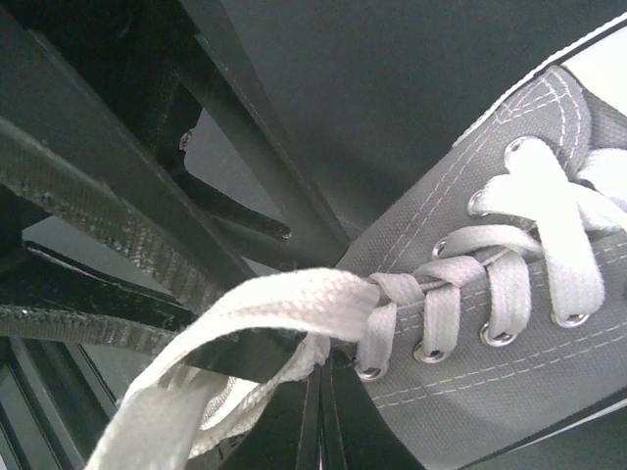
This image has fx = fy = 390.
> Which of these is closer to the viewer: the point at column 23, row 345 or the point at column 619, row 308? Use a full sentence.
Measured from the camera, the closer of the point at column 23, row 345 and the point at column 619, row 308 is the point at column 619, row 308.
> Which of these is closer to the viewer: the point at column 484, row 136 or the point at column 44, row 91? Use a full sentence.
Measured from the camera, the closer of the point at column 484, row 136 and the point at column 44, row 91 is the point at column 44, row 91.
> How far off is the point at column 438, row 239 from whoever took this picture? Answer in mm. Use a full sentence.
The distance between the camera and the point at column 438, row 239 comes out to 104 mm.
